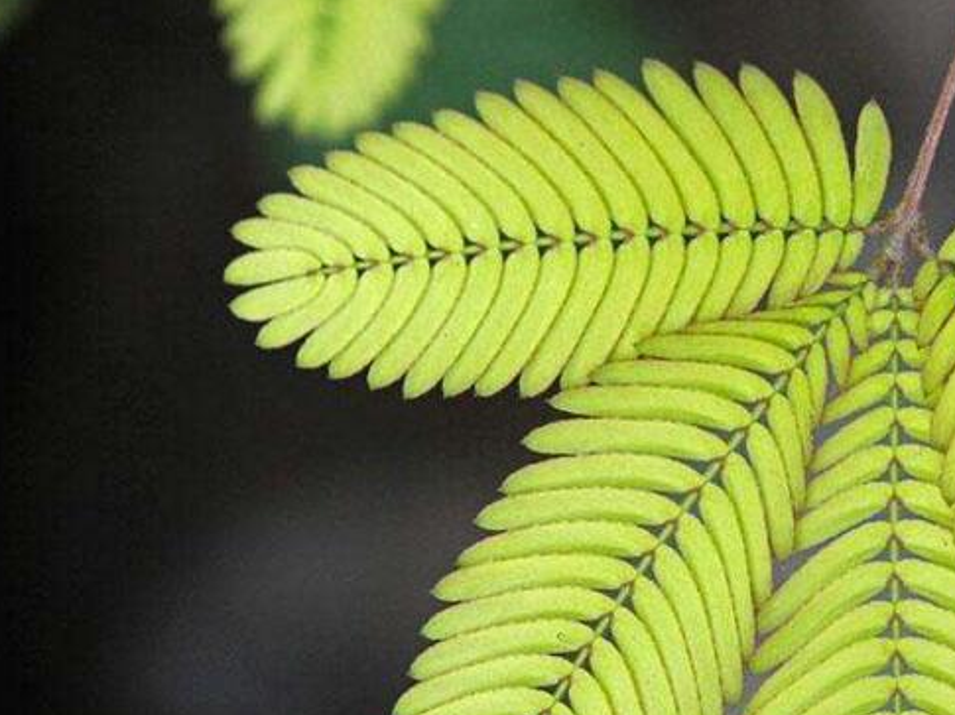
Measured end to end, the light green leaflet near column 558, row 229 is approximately 0.048 m.
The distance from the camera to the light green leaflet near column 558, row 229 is 0.196 m.
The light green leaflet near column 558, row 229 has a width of 0.022 m.
